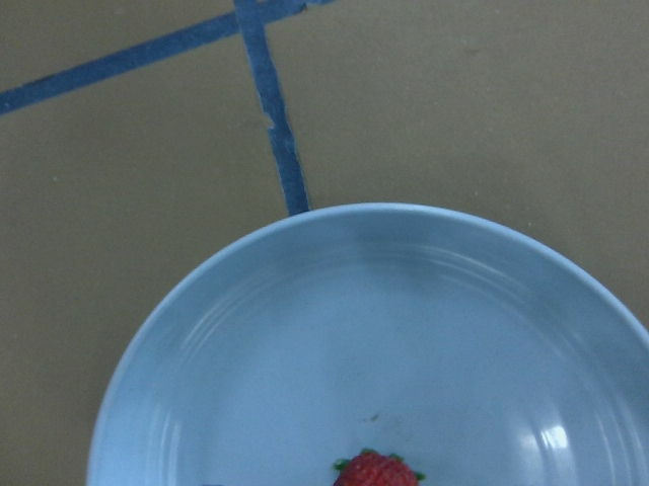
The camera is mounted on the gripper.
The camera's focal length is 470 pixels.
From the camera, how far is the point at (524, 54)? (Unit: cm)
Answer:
17.6
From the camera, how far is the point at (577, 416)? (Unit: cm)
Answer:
15.9
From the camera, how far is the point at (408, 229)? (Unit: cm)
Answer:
15.9
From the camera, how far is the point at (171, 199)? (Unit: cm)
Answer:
19.2
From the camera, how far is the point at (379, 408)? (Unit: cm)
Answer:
17.1
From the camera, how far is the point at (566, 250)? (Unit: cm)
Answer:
16.9
